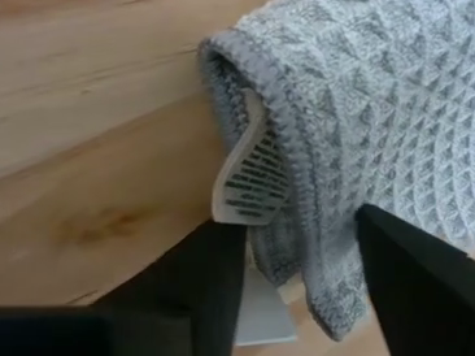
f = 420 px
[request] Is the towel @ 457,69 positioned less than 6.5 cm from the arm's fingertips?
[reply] Yes.
